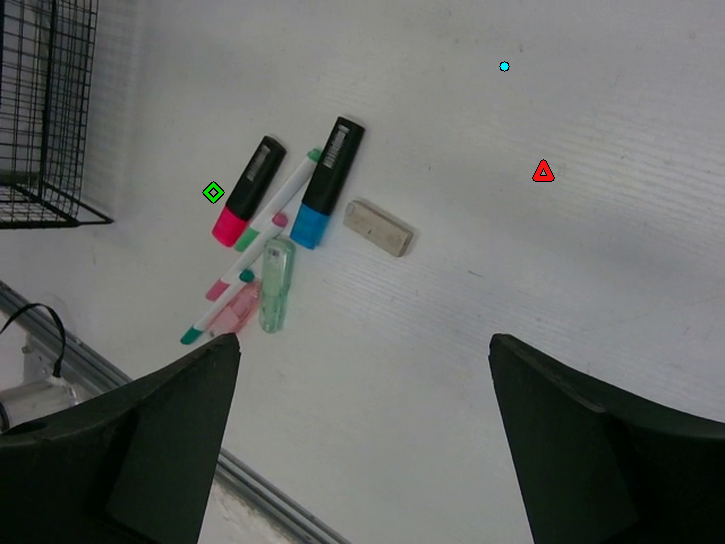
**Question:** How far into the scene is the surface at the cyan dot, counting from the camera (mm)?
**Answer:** ~284 millimeters

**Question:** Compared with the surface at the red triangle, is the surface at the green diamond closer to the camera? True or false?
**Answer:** False

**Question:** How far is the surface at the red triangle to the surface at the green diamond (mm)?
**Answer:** ~293 millimeters

